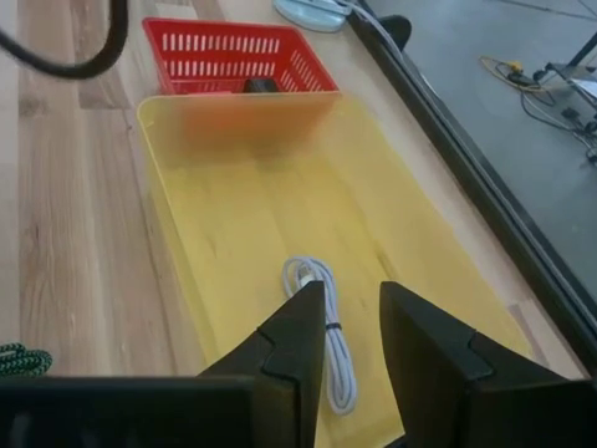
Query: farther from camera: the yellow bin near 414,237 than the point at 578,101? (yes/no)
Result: No
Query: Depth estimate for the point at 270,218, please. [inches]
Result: 13 inches
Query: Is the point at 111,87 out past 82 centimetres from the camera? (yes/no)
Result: No
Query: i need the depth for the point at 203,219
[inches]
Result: 12 inches
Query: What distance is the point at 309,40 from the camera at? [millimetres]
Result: 529 millimetres
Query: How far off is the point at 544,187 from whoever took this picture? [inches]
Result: 82 inches
